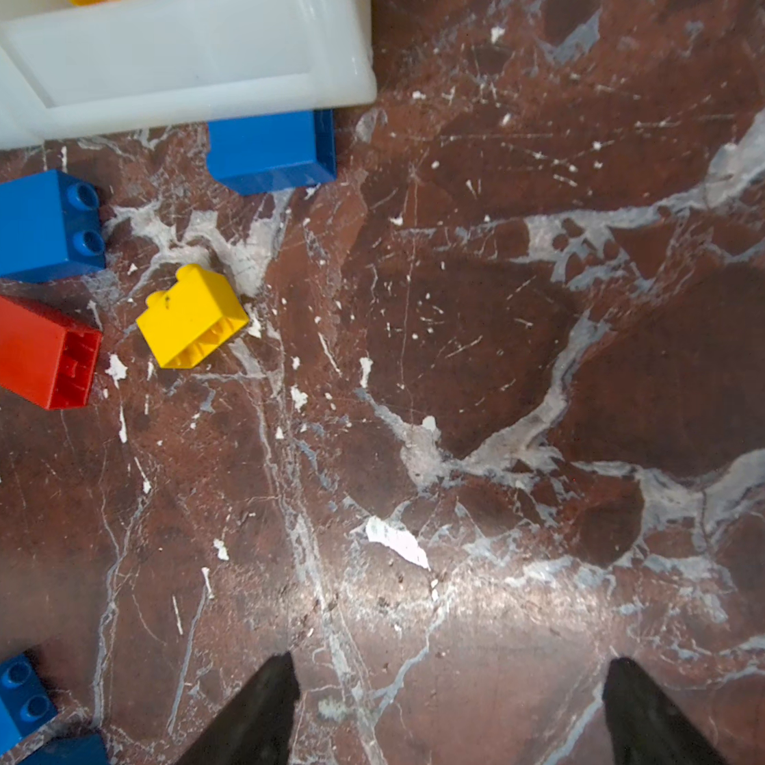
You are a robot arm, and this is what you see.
[request] which closer to fingertip, the blue lego at pixel (x=43, y=209) or the yellow brick at pixel (x=193, y=315)
[reply] the yellow brick
[request] Between the red lego at pixel (x=38, y=349) and the dark blue brick at pixel (x=271, y=152), which sits closer to the tool tip?
[reply] the dark blue brick
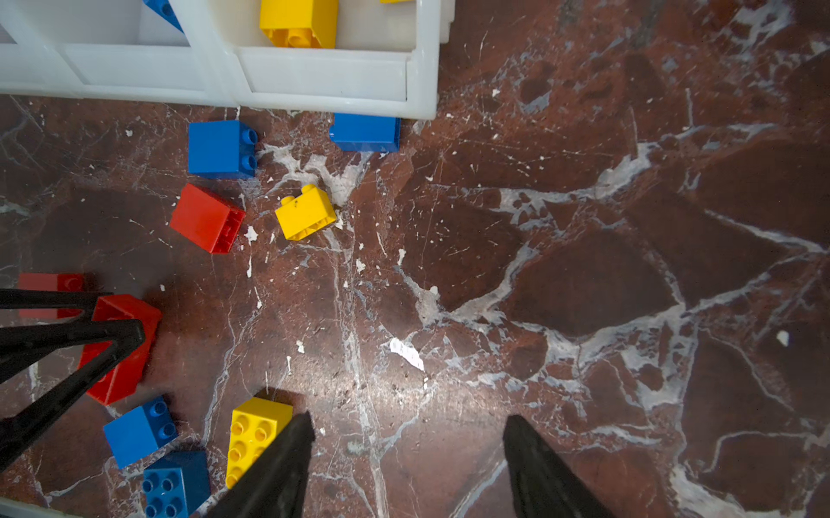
[request] which closer to fingertip, the red lego at pixel (x=205, y=220) or the blue brick at pixel (x=142, y=430)
[reply] the red lego
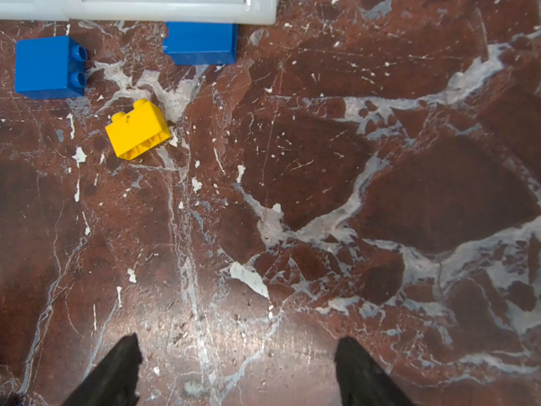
[request] which closer to fingertip, the blue lego at pixel (x=49, y=75) or the yellow lego at pixel (x=136, y=131)
[reply] the yellow lego
